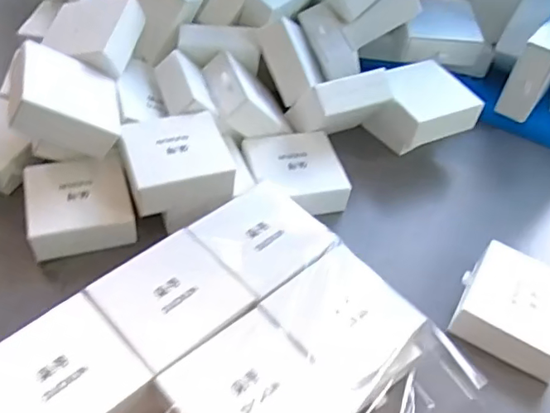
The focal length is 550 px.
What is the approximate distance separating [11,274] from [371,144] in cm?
41.9

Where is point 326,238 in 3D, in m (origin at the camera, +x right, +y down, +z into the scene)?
(0.043, 0.027, 0.461)

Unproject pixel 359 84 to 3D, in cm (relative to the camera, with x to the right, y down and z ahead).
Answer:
(9.1, -13.3, 60.1)

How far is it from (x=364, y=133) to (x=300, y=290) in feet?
1.027

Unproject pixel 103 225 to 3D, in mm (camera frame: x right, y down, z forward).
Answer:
(-161, 17, 505)

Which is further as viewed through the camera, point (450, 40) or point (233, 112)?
point (450, 40)

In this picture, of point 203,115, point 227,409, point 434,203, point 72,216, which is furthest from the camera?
point 434,203

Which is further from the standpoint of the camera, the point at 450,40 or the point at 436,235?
the point at 450,40

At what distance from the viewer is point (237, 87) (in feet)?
1.880

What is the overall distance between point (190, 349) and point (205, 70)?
1.150ft

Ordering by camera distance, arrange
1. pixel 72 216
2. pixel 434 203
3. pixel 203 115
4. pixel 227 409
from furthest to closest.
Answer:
1. pixel 434 203
2. pixel 203 115
3. pixel 72 216
4. pixel 227 409

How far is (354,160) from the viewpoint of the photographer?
649mm

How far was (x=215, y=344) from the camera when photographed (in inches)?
15.19

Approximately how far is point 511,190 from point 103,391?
1.591ft

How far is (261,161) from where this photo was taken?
571 millimetres

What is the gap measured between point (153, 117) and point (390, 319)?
12.17 inches

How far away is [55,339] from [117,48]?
0.322 metres

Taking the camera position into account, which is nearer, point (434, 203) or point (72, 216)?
point (72, 216)

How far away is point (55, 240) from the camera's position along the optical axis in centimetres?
49.0

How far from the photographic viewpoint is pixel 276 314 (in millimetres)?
404

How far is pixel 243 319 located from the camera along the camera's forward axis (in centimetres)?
40.0

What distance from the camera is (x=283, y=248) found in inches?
17.65

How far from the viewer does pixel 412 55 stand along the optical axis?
67.4cm
